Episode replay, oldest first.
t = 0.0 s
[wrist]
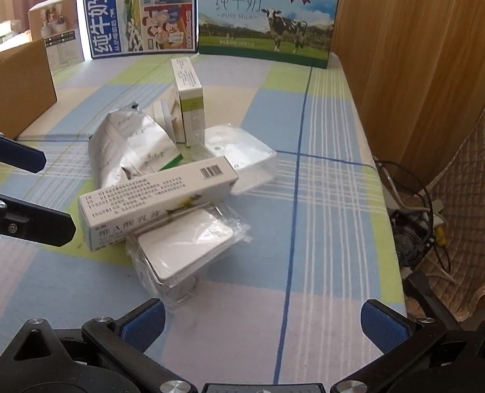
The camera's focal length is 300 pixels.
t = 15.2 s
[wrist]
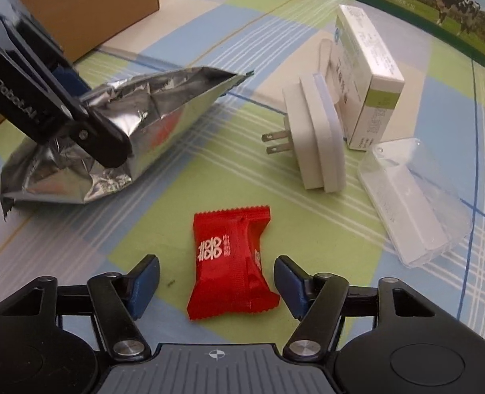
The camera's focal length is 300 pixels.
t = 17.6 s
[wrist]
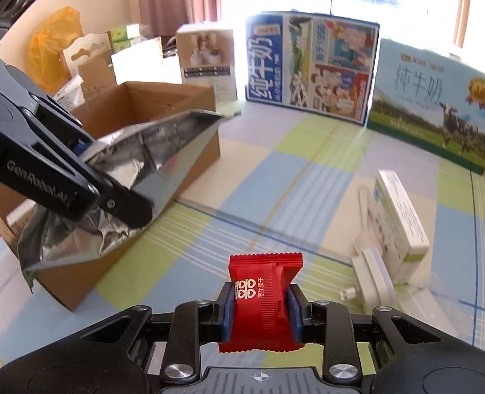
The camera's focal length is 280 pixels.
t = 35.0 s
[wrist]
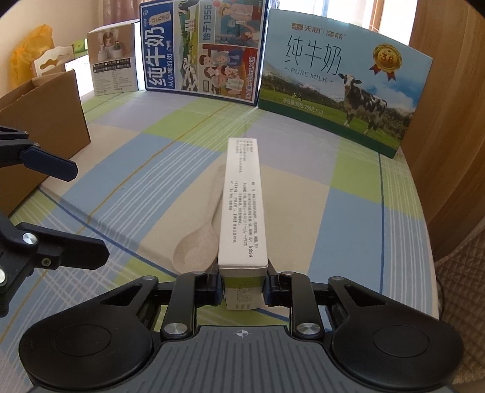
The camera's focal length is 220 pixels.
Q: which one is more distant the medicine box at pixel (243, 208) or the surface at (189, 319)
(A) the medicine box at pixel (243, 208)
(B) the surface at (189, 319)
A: (A) the medicine box at pixel (243, 208)
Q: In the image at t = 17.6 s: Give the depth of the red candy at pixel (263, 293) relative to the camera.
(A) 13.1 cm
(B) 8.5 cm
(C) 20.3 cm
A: (A) 13.1 cm
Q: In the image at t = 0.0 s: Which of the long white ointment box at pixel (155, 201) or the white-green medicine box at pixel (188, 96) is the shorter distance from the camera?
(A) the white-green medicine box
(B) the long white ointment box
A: (B) the long white ointment box
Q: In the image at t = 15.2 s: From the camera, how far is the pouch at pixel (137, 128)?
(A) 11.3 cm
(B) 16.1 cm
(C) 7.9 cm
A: (B) 16.1 cm
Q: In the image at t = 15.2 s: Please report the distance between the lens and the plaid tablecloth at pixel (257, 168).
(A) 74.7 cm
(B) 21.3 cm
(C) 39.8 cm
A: (B) 21.3 cm
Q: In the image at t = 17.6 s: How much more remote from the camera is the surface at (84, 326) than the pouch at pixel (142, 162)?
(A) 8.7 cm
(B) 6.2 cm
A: (A) 8.7 cm
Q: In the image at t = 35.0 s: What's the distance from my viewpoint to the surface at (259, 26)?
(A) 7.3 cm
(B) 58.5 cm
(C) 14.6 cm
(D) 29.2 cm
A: (D) 29.2 cm
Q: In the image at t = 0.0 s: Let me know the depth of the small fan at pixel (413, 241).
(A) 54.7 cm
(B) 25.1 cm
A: (A) 54.7 cm
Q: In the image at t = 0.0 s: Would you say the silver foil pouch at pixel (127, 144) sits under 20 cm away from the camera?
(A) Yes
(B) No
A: (B) No
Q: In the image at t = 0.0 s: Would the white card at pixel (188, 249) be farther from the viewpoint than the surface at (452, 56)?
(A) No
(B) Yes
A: (A) No
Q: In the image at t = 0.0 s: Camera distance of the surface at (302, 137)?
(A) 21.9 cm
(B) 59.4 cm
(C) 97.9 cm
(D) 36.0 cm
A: (D) 36.0 cm
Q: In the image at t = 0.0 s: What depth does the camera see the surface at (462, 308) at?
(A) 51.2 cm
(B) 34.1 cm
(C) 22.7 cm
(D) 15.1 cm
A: (A) 51.2 cm
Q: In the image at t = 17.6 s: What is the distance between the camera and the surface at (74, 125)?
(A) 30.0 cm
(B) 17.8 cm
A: (B) 17.8 cm
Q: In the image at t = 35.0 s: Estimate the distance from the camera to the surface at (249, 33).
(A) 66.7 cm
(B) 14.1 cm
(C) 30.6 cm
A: (C) 30.6 cm
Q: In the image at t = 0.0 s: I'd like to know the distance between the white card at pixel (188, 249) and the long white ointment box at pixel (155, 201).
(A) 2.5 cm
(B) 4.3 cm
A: (B) 4.3 cm
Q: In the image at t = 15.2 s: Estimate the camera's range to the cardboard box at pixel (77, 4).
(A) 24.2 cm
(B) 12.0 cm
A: (A) 24.2 cm
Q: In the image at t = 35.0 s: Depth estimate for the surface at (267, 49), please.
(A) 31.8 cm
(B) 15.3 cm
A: (A) 31.8 cm
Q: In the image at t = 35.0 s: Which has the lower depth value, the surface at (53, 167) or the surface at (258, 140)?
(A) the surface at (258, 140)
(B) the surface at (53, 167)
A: (B) the surface at (53, 167)
